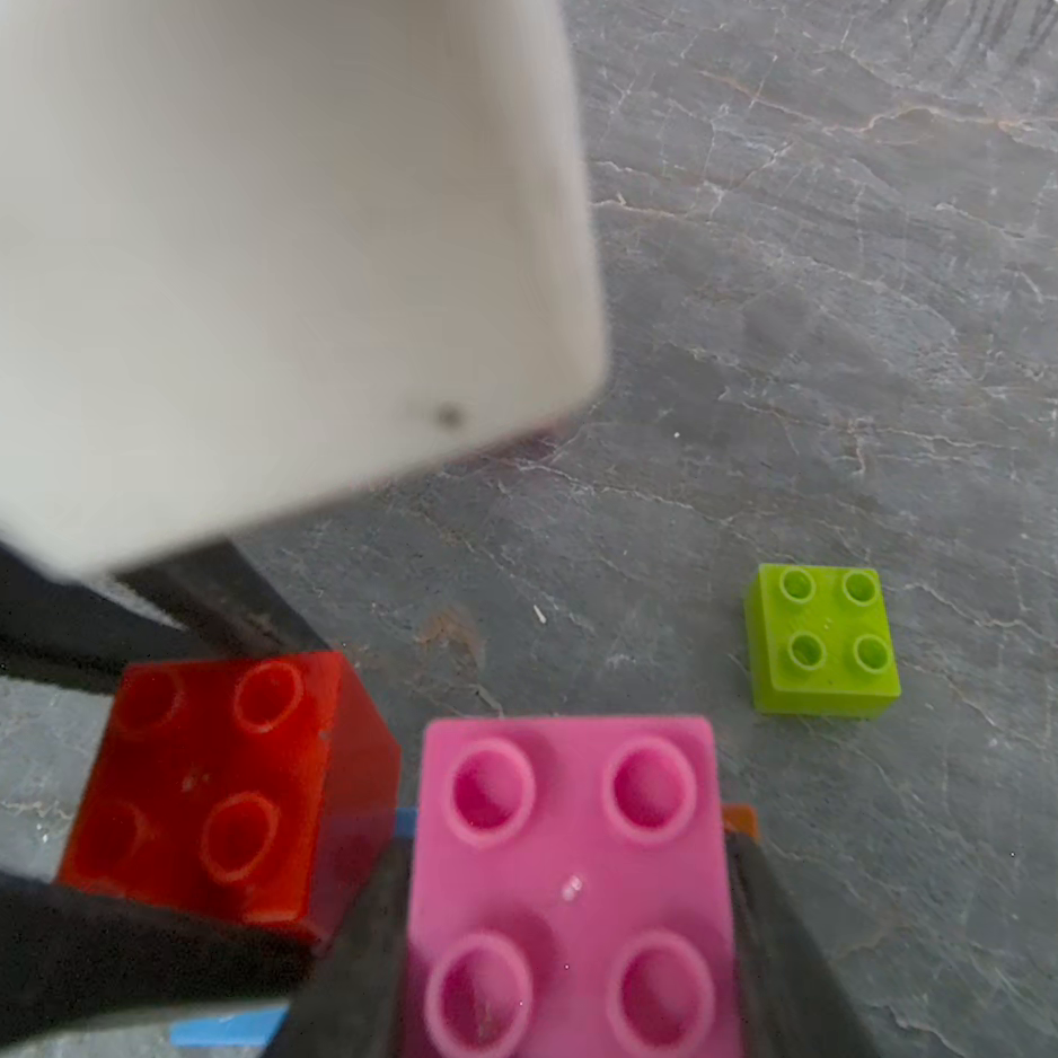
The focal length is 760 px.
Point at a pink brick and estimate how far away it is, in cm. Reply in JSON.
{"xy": [567, 918], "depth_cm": 7.3}
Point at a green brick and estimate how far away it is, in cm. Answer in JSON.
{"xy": [816, 613], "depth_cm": 19.4}
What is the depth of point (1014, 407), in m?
0.255
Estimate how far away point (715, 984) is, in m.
0.069
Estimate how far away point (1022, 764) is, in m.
0.195
